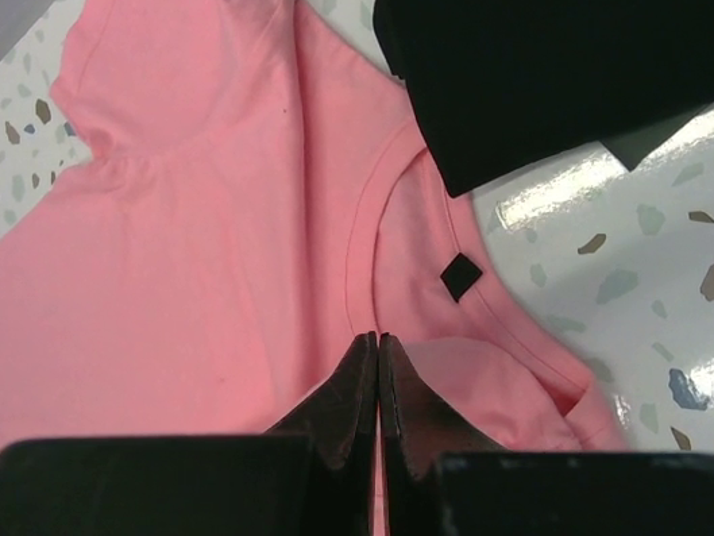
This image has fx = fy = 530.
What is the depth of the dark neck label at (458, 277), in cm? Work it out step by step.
Physical size ≈ 1.9 cm
Endpoints: (448, 289), (472, 262)
Size in pixels = √((472 - 448)² + (289 - 262)²) = 36 px
Distance = focal length · physical size / size in pixels = 530 · 1.9 / 36 = 28.0 cm
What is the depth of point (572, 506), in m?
0.031
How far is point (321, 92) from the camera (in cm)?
28.6
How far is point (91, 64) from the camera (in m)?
0.354
